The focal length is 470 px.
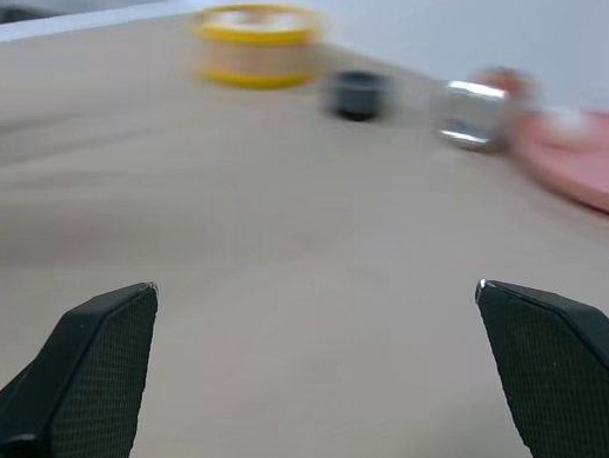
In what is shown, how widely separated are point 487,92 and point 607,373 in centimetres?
45.6

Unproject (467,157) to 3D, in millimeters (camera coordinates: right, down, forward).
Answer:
(152, -67, 450)

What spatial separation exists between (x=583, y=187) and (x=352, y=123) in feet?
0.749

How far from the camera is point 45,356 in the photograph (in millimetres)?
62

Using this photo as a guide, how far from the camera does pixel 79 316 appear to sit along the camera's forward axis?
0.070m

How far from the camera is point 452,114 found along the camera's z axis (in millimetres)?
488

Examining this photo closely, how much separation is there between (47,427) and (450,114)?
492 millimetres

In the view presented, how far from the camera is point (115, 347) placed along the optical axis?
73mm

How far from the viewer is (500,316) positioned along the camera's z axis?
0.095m

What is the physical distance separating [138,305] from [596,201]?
39.7 centimetres

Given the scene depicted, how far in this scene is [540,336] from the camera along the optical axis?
0.266 feet

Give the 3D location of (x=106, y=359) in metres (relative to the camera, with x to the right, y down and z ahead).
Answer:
(-0.031, 0.020, 0.069)

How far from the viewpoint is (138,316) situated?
86mm

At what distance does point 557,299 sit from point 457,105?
438 millimetres

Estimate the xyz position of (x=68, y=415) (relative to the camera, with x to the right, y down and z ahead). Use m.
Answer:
(-0.031, 0.024, 0.057)

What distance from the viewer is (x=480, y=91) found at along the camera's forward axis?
47.4 cm

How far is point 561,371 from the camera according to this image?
75 millimetres

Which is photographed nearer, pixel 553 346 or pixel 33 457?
pixel 33 457
